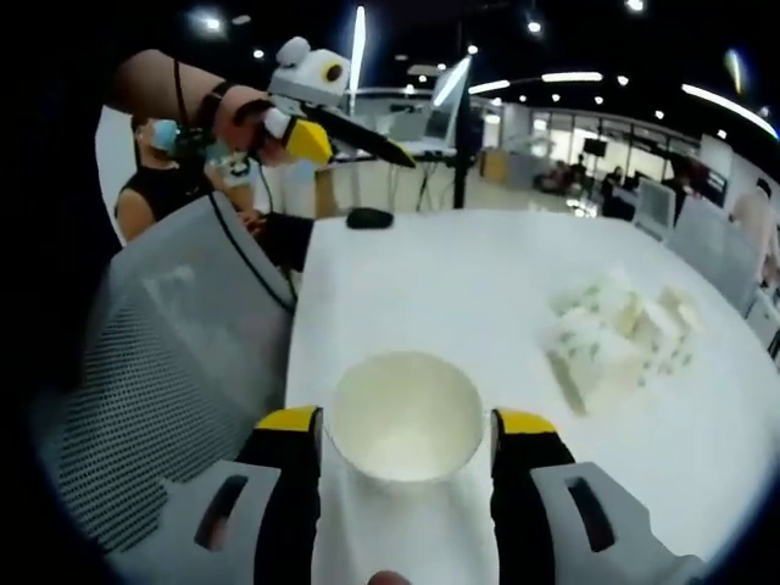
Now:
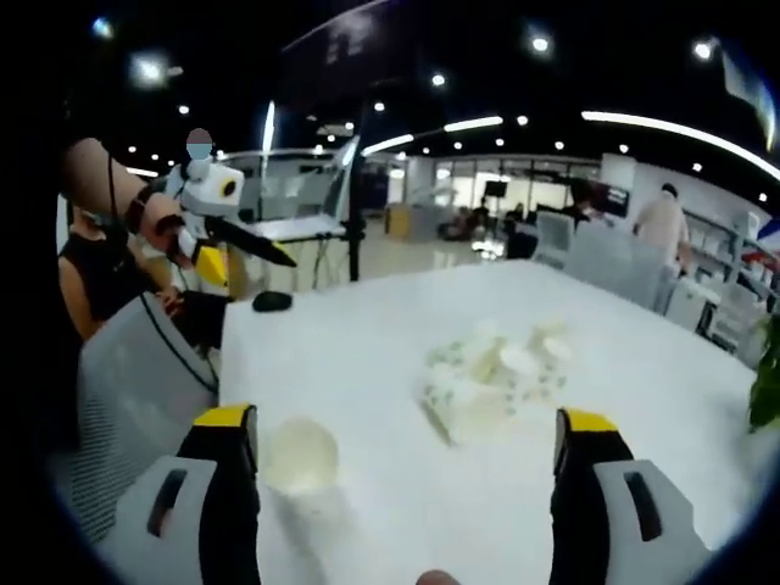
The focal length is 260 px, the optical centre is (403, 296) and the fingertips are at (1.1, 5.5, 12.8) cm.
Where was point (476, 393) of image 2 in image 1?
[625, 350]
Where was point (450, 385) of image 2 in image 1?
[595, 335]
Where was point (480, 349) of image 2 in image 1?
[618, 300]
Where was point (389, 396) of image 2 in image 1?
[512, 338]
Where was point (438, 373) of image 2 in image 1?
[575, 319]
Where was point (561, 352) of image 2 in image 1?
[695, 324]
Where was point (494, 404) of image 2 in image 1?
[634, 367]
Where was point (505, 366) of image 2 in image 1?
[652, 322]
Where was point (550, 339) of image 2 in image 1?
[683, 306]
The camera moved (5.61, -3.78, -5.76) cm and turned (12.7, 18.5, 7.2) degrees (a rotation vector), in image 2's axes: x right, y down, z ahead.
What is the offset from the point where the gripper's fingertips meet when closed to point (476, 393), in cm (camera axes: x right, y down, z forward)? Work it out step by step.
Match in image 1: (625, 350)
Lens distortion: too large to triangulate
Estimated depth ≈ 24.0 cm
Right of the camera ≈ 7.3 cm
Down from the camera ≈ 9.7 cm
From the fingertips = (right, down, depth) - fingertips = (7.3, 9.7, 24.0) - (1.1, 5.5, 12.8) = (6.2, 4.2, 11.2) cm
Is that point where the fingertips would close? no
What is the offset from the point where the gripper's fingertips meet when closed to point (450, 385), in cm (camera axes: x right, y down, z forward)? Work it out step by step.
Match in image 1: (595, 335)
Lens distortion: too large to triangulate
Estimated depth ≈ 26.4 cm
Right of the camera ≈ 5.0 cm
Down from the camera ≈ 9.6 cm
From the fingertips = (right, down, depth) - fingertips = (5.0, 9.6, 26.4) - (1.1, 5.5, 12.8) = (3.9, 4.1, 13.6) cm
Is that point where the fingertips would close? no
